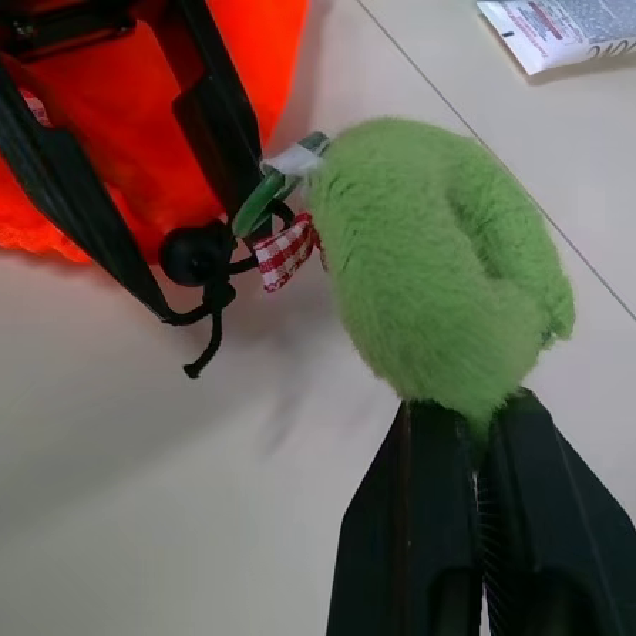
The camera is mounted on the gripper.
Which horizontal direction in the camera image points from the white tube toward the fluffy green charm: left or right?
Left.
If you ran a tape measure from the lens to each object, which of the small red-checked ribbon tag seen at (283, 252) or the white tube would give the smaller reading?
The small red-checked ribbon tag.
Pulled directly away from the camera, would the small red-checked ribbon tag seen at (283, 252) lead the way ahead of the fluffy green charm?
Yes.
If a radar at the camera scanned the scene, which of the fluffy green charm or the white tube would give the longer echo delay?
The white tube.
Would choosing the fluffy green charm be an error if the request was for whichever of the fluffy green charm and the small red-checked ribbon tag seen at (283, 252) is further right in the image?
No.
In a coordinate system for this image where y increases upward, would the white tube get a lower y value than the fluffy green charm?
No.
